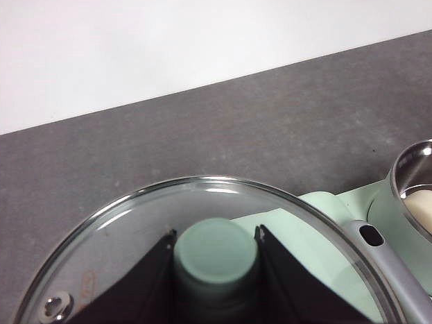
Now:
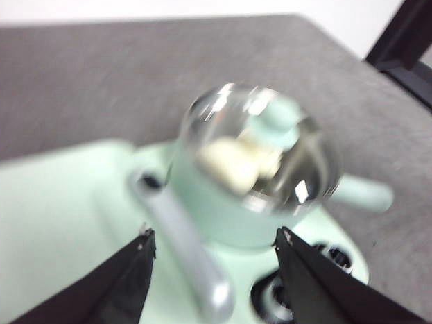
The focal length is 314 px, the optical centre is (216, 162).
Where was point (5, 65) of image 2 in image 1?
[216, 123]
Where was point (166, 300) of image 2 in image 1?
out of view
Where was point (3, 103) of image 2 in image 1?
[220, 154]
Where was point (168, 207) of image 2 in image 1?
[392, 259]
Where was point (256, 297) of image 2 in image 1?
out of view
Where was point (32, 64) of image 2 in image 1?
[234, 119]
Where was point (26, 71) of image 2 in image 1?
[230, 126]
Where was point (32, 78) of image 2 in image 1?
[236, 132]
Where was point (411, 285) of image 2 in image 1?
out of view
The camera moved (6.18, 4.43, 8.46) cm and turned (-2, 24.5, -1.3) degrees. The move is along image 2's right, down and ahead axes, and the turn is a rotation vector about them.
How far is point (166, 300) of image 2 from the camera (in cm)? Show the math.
Match in image 1: out of view, so can't triangulate
Depth ≈ 23.8 cm
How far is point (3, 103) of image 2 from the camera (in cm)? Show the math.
Match in image 1: (220, 154)
Lens distortion: small
Corrected for the turn = (220, 154) rotated by (2, -24.5, 1.3) degrees = (78, 140)
Shift in x = 78 - 3 = 75 px
Pixels from centre = 78 - 216 = -138 px
Depth = (focal length · move right - pixels from centre · move ahead) / shift = (314 · 6.18 - (-138) · 8.46) / 75 = (1940.52 - (-1167.48)) / 75 = 3108 / 75 = 41.4 cm
